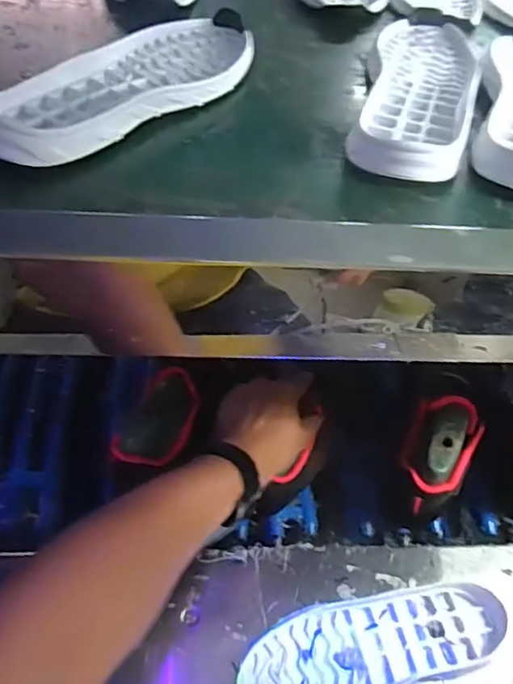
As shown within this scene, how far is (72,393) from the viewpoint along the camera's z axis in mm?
685

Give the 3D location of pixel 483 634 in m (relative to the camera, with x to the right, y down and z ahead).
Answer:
(0.205, 0.265, 0.517)

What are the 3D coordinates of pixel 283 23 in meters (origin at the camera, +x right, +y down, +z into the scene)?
(0.026, -0.317, 0.592)

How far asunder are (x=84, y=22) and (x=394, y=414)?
21.43 inches

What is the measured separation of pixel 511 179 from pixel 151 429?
1.287ft

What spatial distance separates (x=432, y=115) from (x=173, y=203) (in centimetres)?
22.7

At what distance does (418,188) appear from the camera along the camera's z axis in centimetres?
41.5

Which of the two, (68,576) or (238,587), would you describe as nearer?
(68,576)

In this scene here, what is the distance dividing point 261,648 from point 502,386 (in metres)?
0.408

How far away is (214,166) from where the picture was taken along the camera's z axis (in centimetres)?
42.8

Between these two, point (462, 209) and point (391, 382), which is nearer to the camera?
point (462, 209)

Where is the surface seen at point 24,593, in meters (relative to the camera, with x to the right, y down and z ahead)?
(-0.125, 0.136, 0.305)

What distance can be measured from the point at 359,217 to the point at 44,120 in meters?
0.232

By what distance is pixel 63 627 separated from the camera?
0.994ft

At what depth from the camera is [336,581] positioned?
21.75 inches

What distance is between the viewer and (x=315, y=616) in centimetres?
51.8

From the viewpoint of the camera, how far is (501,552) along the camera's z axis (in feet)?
1.914

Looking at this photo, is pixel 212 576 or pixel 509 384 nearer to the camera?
pixel 212 576

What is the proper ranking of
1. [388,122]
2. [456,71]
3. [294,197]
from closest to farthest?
[294,197], [388,122], [456,71]

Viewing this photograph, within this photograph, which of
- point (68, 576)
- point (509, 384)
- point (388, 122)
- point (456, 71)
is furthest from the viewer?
point (509, 384)

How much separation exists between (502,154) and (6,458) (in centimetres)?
58.1

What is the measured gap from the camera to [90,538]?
347 mm

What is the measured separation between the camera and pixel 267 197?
0.404 meters
